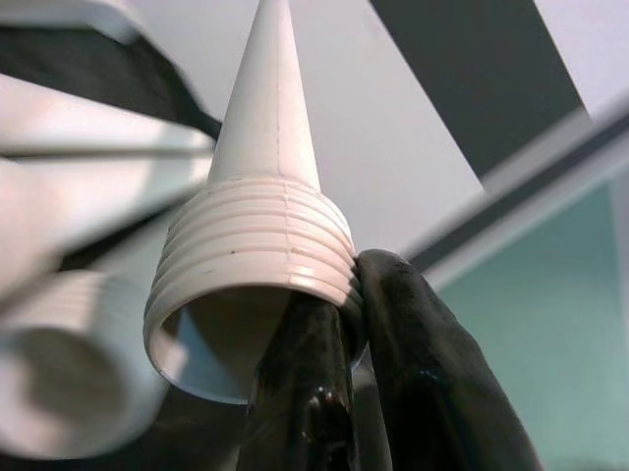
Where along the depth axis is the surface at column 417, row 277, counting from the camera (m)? ~0.080 m
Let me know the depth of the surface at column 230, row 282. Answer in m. ~0.065 m
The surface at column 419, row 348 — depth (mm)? ~60 mm
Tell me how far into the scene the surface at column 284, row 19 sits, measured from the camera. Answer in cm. ~16.7 cm
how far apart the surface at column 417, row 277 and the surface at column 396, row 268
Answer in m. ~0.005 m
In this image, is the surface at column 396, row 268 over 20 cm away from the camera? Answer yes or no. No
